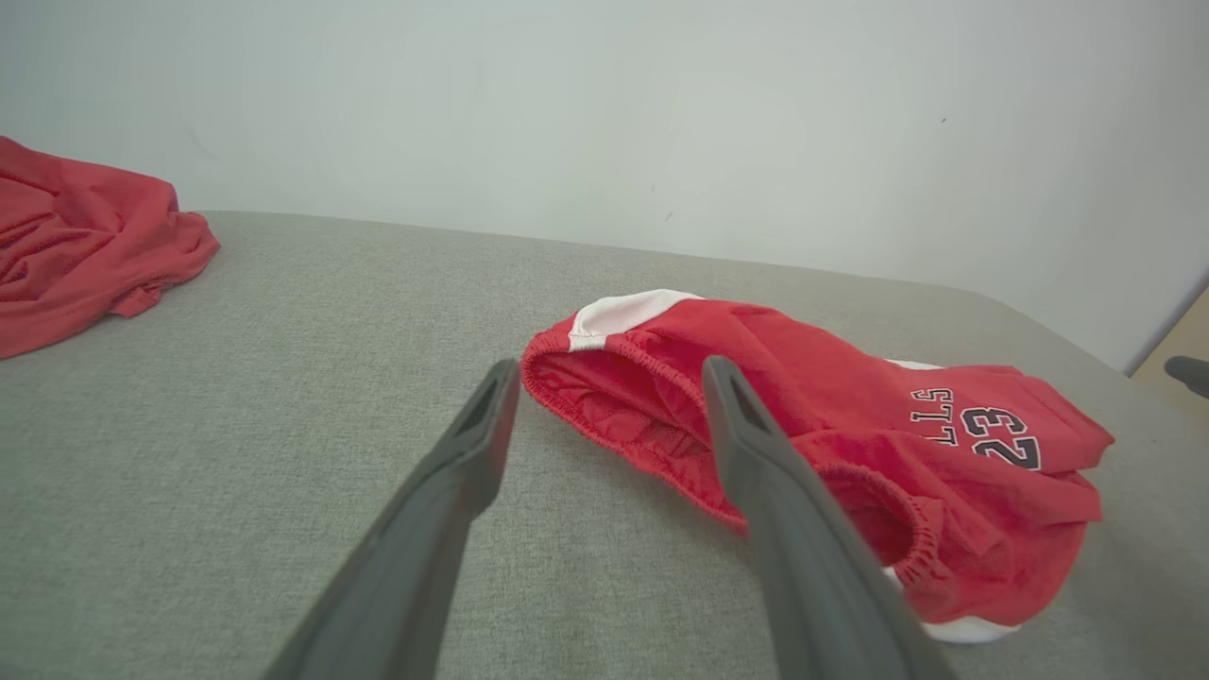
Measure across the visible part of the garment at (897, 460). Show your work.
Physical size ~ 27.1 cm
Endpoints: (598, 300), (1075, 555)
Apparent size = sqrt((1075 - 598)**2 + (555 - 300)**2) = 541 px
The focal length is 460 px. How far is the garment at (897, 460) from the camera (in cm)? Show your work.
Distance = focal length * physical size / apparent size = 460 * 27.1 / 541 = 23.0 cm
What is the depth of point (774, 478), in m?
0.077
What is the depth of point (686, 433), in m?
0.235
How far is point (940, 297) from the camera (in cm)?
54.2
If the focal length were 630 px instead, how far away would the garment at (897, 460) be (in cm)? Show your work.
Distance = focal length * physical size / apparent size = 630 * 27.1 / 541 = 31.6 cm
